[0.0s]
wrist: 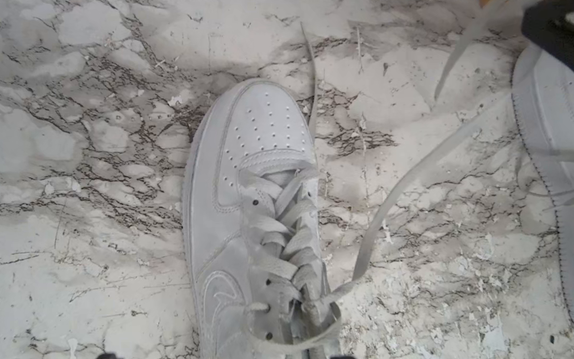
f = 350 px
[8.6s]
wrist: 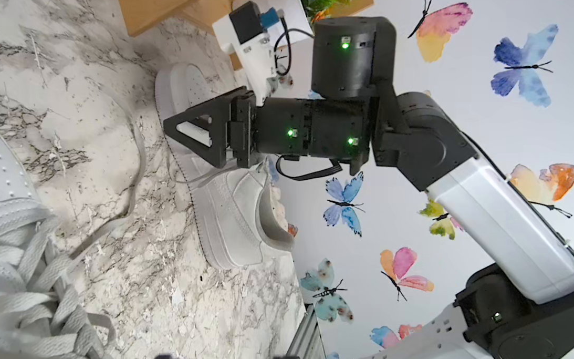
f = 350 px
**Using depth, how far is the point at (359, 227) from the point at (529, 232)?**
About 0.542 meters.

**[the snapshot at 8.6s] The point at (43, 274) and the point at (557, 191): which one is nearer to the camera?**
The point at (43, 274).

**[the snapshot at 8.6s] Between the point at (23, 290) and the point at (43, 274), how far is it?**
About 0.012 meters.

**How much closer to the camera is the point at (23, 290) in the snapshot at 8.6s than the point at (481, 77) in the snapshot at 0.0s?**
0.240 meters.

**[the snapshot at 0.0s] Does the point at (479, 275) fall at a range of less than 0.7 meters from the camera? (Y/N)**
Y.

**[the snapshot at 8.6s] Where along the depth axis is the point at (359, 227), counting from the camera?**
About 0.891 meters.

